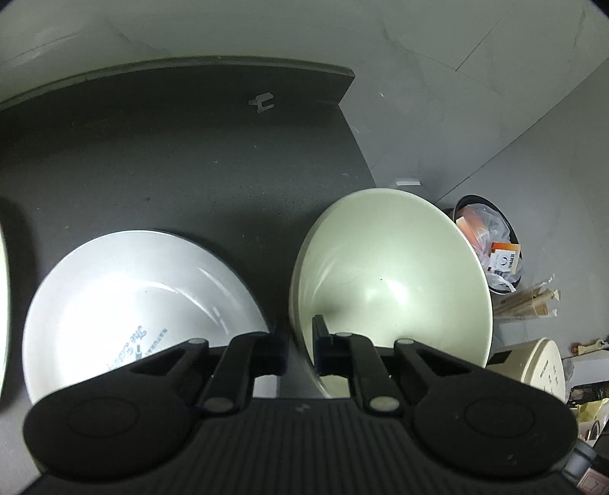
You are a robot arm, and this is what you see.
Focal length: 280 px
Query: Compare the white plate near (x=133, y=297) with the dark counter near (x=171, y=152): which one is closer to the camera? Answer in a sentence.
Result: Of the white plate near (x=133, y=297) and the dark counter near (x=171, y=152), nearest the camera position is the white plate.
Query: Checking: how far is the large pale green bowl near (x=392, y=289) from my camera right now? Answer in a sentence.
Result: Looking through the camera, the large pale green bowl near (x=392, y=289) is about 20.7 centimetres away.
Query: Pick the farther one: the surface at (x=444, y=371) or the surface at (x=173, y=198). Answer in a sentence.
Result: In terms of distance to the camera, between the surface at (x=444, y=371) and the surface at (x=173, y=198) the larger belongs to the surface at (x=173, y=198).
Query: Quick check: how far is the surface at (x=145, y=217) from the surface at (x=366, y=318)? Answer in a sentence.
Result: The segment joining the surface at (x=145, y=217) and the surface at (x=366, y=318) has a length of 18.5 centimetres.
Query: Please estimate how far the white plate near (x=133, y=297) lies from the large pale green bowl near (x=392, y=289). Answer in a sentence.
Result: A straight line from the white plate near (x=133, y=297) to the large pale green bowl near (x=392, y=289) would be 18.6 centimetres long.
Query: Estimate how far from the lens the surface at (x=339, y=349) is. Answer in a sentence.
Result: From the lens, the surface at (x=339, y=349) is about 10.4 centimetres away.
Query: What's the camera's distance to the surface at (x=145, y=217)? Answer in a sentence.
Result: In camera coordinates, the surface at (x=145, y=217) has a depth of 19.4 centimetres.
